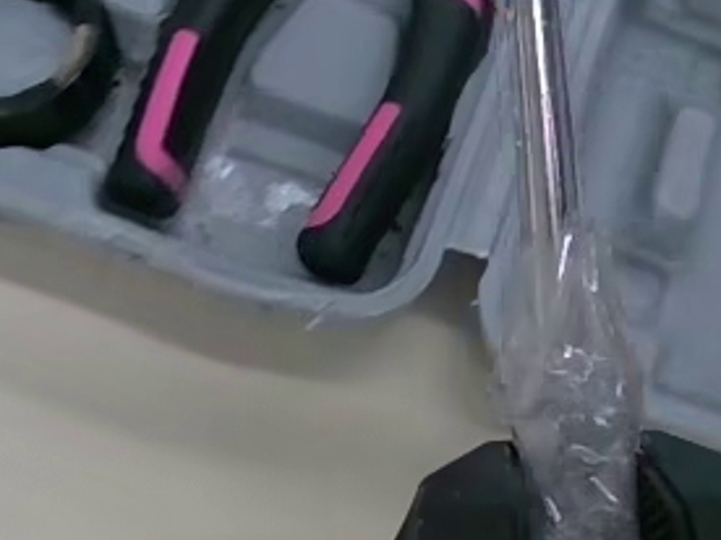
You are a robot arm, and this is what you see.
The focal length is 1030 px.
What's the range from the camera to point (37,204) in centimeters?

Roughly 19 centimeters from the viewpoint.

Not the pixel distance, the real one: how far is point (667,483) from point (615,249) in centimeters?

About 12 centimeters apart.

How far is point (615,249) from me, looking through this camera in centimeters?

Estimated at 19 centimeters.

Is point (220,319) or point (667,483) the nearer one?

It's point (667,483).

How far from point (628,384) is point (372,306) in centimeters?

Estimated: 9 centimeters.

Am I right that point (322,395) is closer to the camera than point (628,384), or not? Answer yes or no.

No.

